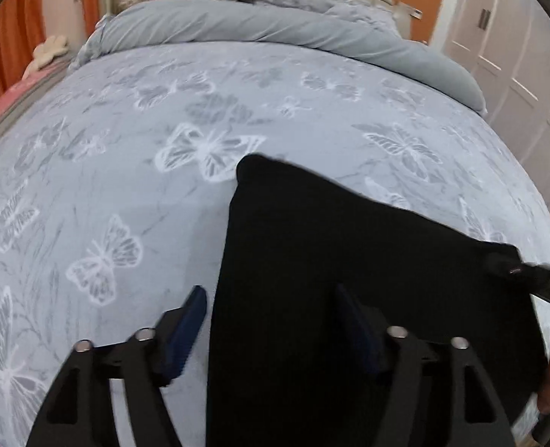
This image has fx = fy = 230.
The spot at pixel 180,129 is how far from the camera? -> 25.4 centimetres
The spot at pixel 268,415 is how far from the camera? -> 9.2 centimetres
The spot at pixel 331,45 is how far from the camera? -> 60.5 centimetres
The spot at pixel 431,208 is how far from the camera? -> 22.5 centimetres
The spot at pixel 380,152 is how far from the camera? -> 27.0 centimetres
